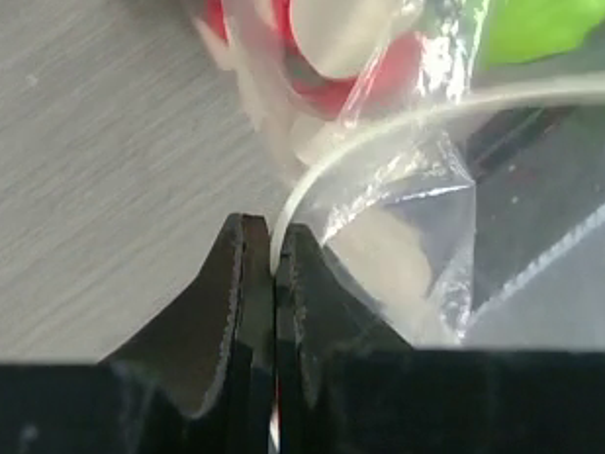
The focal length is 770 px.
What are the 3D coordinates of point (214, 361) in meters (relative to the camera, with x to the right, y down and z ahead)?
(-0.009, 0.014, 0.081)

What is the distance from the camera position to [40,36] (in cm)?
25.4

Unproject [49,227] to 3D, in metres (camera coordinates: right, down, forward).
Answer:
(-0.101, 0.000, 0.306)

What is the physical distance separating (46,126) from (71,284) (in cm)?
8.1

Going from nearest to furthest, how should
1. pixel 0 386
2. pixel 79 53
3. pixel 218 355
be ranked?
1. pixel 0 386
2. pixel 218 355
3. pixel 79 53

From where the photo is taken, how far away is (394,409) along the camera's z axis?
3.4 cm

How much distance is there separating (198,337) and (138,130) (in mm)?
224

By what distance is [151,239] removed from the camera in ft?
1.114

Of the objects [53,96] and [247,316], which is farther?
[53,96]

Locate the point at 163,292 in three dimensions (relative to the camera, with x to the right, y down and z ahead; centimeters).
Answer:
(-6.5, 3.0, 36.3)

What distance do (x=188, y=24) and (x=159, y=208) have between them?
0.279 feet

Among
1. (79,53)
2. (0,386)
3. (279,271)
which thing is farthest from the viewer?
(79,53)

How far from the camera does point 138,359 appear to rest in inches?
3.22

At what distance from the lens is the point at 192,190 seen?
1.097 ft

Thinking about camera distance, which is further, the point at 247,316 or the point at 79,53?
the point at 79,53

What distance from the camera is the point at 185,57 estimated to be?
0.952 feet

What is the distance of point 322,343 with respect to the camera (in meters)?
0.087

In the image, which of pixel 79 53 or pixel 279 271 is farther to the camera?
pixel 79 53

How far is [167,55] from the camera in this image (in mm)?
286

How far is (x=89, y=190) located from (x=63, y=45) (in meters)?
0.065

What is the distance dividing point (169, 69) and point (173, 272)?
0.349 feet

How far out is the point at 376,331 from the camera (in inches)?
3.60

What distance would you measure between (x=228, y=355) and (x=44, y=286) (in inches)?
10.27
